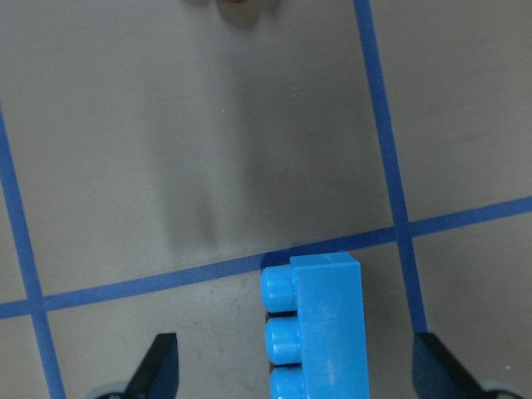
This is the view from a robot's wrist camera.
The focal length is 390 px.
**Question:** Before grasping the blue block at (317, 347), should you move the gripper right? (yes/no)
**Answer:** Yes

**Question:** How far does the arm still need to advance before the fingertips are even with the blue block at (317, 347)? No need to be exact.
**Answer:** 6 centimeters

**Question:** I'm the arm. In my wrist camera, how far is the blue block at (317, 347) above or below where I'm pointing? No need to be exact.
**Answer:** Down 3 centimeters

